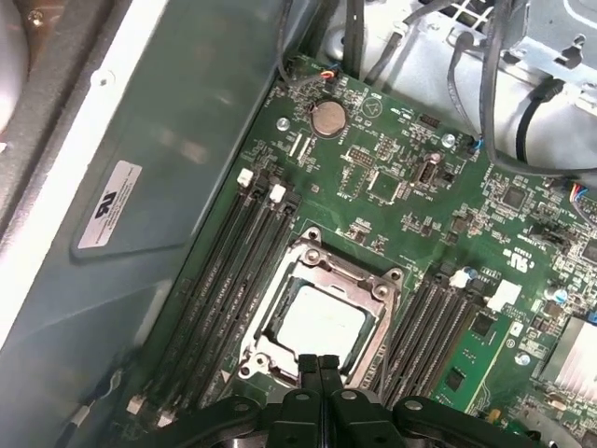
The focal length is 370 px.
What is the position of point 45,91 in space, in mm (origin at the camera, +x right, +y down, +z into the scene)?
(-53, -29, 77)

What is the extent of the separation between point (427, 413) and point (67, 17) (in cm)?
13.1

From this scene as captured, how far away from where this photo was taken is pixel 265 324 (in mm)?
221

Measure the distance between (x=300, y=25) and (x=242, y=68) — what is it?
7.8cm

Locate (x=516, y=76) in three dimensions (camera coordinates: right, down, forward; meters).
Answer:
(0.142, -0.098, 0.235)

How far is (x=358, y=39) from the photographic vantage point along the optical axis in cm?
23.2

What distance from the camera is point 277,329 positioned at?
8.77 inches

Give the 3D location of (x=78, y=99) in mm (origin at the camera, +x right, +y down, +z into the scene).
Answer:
(-46, -28, 78)

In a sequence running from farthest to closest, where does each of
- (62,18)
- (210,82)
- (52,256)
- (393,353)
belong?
(393,353), (210,82), (52,256), (62,18)

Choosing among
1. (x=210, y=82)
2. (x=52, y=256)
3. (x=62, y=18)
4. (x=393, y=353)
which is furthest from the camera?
(x=393, y=353)

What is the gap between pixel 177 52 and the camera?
11.2cm

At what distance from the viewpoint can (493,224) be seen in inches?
8.85

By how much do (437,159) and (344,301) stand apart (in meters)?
0.099

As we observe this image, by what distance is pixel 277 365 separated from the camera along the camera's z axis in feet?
0.736

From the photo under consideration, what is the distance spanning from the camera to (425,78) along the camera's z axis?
0.781 ft

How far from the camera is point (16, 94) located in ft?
0.786

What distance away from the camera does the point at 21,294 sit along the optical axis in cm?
7.9

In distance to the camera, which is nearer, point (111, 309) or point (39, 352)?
point (39, 352)

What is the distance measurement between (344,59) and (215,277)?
159 millimetres

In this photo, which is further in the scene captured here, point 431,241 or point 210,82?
point 431,241

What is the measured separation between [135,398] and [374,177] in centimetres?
19.2

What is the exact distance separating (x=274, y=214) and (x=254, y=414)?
0.436 feet

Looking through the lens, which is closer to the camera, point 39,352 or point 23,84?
point 39,352
